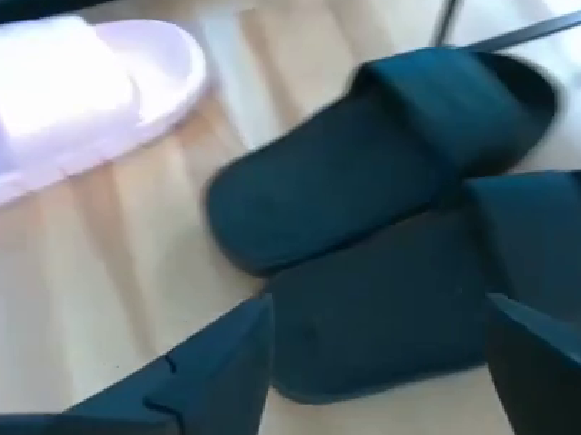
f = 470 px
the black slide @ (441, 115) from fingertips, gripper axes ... 4.5 centimetres right, 2.6 centimetres up, 18.5 centimetres forward
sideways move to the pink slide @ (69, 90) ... 16.9 centimetres left
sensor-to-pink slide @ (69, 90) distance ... 26.4 centimetres
